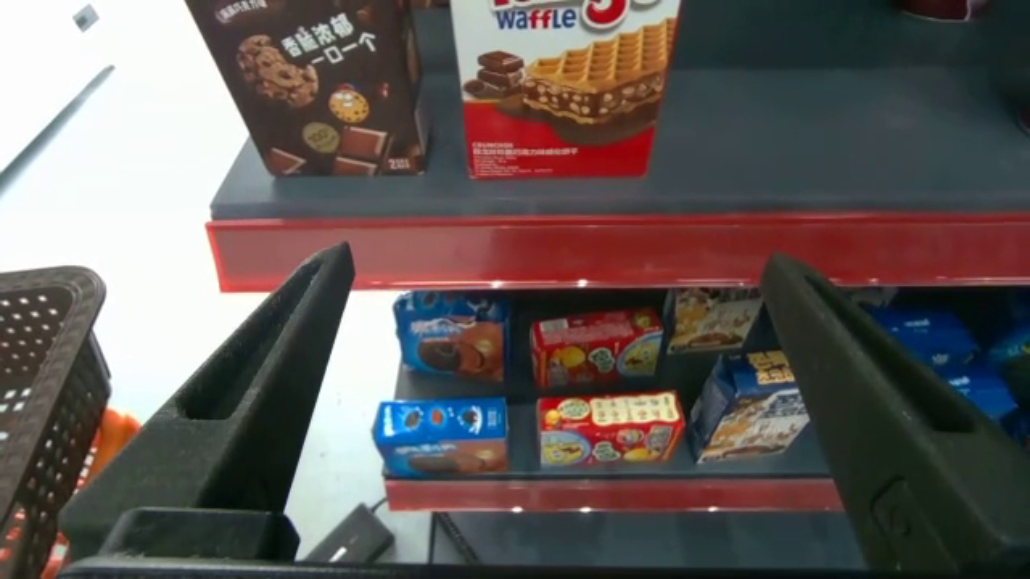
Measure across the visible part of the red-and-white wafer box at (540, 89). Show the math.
True span ≈ 9.1 cm
Edge pixels: (461, 89), (663, 89)
Span in pixels = 663 - 461 = 202 px
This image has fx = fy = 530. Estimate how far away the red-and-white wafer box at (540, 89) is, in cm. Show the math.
Distance from the camera = focal length * true span / span in pixels = 530 * 9.1 / 202 = 23.9 cm
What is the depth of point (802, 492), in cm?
55.5
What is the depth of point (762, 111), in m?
0.310
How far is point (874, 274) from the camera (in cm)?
26.7
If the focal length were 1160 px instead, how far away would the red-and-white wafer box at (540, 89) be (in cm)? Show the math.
Distance from the camera = focal length * true span / span in pixels = 1160 * 9.1 / 202 = 52.3 cm
